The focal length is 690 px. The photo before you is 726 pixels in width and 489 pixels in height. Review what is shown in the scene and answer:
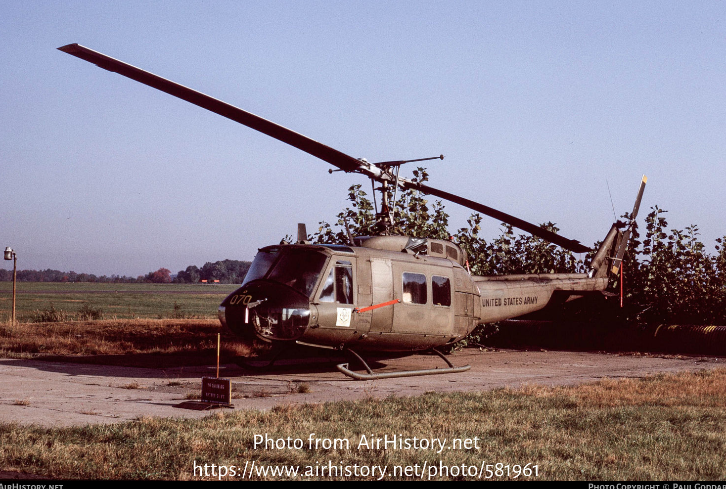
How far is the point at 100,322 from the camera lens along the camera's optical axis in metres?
23.9

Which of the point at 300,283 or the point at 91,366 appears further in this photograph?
the point at 91,366

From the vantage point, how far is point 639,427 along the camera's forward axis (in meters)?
7.83

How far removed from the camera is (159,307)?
64.9 metres

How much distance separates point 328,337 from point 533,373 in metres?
4.96

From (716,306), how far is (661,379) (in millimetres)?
10870

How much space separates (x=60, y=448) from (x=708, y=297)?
68.0 ft

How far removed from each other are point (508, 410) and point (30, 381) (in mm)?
8276

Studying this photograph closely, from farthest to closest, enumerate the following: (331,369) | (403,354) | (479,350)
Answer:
(479,350), (403,354), (331,369)

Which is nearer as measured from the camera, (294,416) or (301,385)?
(294,416)

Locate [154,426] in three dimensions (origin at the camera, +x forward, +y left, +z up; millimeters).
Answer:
(7354, 2207, -1933)

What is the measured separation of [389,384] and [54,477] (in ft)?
25.1

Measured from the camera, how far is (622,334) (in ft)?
70.9

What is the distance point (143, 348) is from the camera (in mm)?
19903

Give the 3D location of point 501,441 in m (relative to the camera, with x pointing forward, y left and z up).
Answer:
(7.06, -1.41, -2.01)

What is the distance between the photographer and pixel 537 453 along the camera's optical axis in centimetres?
649

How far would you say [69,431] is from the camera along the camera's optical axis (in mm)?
7037

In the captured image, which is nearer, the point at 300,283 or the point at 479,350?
the point at 300,283

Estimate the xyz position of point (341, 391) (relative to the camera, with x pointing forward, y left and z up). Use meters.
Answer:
(11.33, 0.35, -2.41)

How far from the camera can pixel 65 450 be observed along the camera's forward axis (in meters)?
6.15

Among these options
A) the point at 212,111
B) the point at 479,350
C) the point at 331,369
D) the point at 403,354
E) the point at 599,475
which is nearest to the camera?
the point at 599,475

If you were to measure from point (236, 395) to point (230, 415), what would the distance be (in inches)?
93.1

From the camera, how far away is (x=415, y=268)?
45.6 feet
